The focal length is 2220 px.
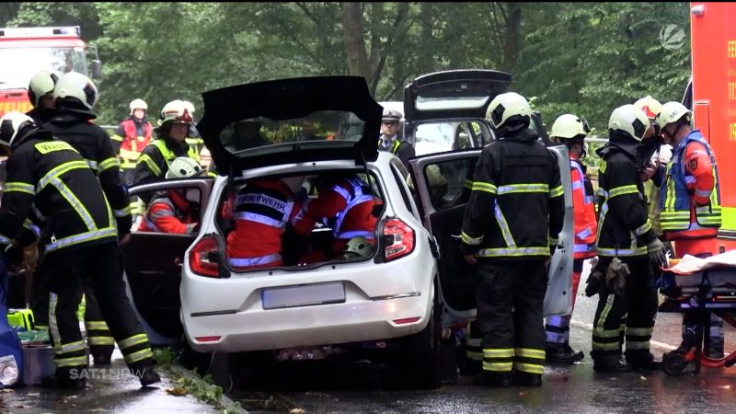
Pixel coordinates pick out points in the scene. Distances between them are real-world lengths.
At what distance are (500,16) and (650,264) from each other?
2962 centimetres

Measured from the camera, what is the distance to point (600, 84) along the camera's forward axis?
4083cm

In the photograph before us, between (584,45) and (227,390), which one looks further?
(584,45)

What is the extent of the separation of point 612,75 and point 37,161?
95.0 feet

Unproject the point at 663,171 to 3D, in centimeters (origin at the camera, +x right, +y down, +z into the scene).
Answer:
(239, -29, 1794)

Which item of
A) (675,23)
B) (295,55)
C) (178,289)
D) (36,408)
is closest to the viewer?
(36,408)

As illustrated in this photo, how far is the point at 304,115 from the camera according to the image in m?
13.7

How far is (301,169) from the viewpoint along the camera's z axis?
13.6m

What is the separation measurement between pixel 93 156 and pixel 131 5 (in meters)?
43.5

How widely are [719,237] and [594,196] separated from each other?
201cm

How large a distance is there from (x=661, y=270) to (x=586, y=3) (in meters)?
24.1

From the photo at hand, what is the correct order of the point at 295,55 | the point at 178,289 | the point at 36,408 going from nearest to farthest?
the point at 36,408, the point at 178,289, the point at 295,55

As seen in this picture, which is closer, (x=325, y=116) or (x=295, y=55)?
(x=325, y=116)

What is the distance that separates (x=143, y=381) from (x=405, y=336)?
62.2 inches

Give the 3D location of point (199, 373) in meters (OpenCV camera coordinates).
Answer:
(-1.13, 1.11, 14.91)

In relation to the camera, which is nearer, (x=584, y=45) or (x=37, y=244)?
(x=37, y=244)

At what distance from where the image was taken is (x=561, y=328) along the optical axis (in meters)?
16.3

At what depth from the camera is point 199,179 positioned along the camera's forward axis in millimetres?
14952

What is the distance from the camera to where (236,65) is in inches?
2203

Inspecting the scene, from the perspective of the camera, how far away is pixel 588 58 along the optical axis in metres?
41.6

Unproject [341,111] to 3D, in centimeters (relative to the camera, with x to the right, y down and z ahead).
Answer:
(-16, -59, 1372)

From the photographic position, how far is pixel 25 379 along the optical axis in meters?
13.6

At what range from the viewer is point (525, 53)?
151 feet
